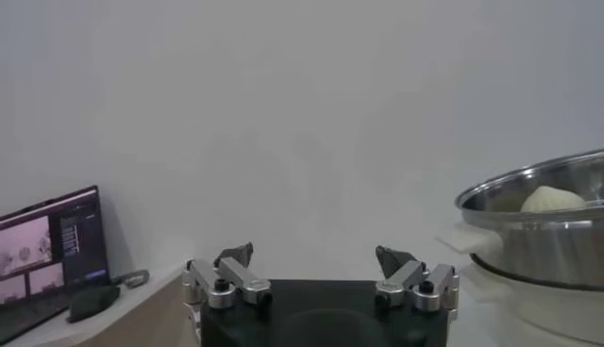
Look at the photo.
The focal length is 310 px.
<question>Tell me if the spot at pixel <550, 49> is beyond 0.3m from the camera. Return a boolean.</question>
<answer>true</answer>
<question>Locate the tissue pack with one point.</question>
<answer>tissue pack not visible</answer>
<question>Find the steamer. Give the pixel, then the depth in m.</question>
<answer><542, 222>, 0.287m</answer>
